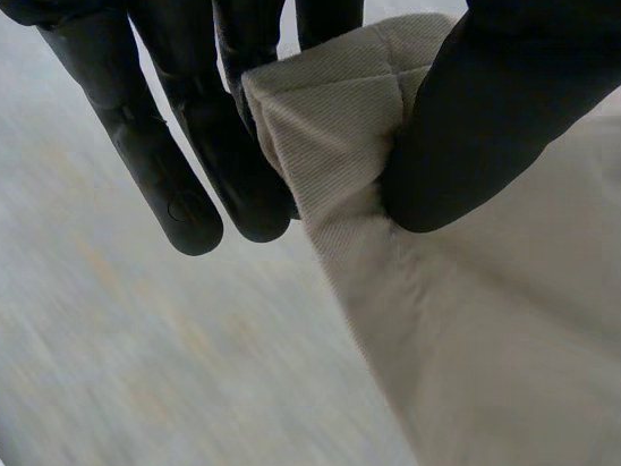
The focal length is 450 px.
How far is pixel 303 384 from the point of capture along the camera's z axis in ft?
1.846

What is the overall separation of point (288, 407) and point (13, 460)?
13.48 inches

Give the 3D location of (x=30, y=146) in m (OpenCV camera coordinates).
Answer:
(-0.412, -0.126, 0.654)

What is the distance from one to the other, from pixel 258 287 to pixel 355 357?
0.157 m

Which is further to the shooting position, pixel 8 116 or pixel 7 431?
pixel 8 116

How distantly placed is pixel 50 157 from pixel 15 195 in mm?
73

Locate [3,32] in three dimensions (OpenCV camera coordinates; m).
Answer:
(-0.484, -0.317, 0.709)

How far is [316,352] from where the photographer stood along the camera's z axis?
0.574m

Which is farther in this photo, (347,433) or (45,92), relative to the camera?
(45,92)

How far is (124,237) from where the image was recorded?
2.019 ft

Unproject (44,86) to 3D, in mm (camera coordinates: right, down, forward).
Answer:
(-406, -223, 683)

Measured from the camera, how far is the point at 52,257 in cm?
60.8

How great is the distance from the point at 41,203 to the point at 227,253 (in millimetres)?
278

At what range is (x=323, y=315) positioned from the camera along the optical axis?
0.588 m

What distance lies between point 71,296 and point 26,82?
349 millimetres

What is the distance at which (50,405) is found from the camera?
0.553 m

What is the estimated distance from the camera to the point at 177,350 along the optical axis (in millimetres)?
573

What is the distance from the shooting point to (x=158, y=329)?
581 mm

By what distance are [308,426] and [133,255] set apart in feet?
1.070

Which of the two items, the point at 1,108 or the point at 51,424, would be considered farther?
the point at 1,108

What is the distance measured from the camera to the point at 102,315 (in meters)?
0.585
